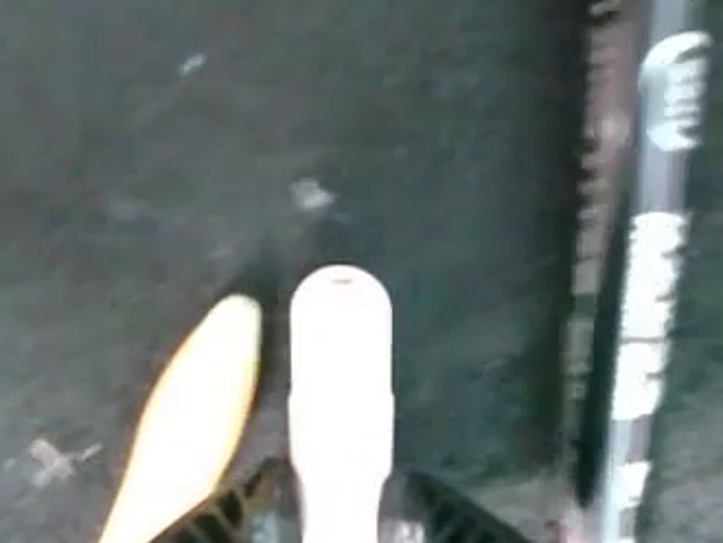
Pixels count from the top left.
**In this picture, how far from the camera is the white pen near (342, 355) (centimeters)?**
roughly 12.9 centimeters

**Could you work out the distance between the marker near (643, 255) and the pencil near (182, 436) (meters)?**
roughly 0.062 meters

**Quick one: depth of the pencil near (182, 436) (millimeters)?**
roughly 129 millimeters

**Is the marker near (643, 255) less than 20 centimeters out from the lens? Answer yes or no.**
yes

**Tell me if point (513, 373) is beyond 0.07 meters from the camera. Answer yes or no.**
yes

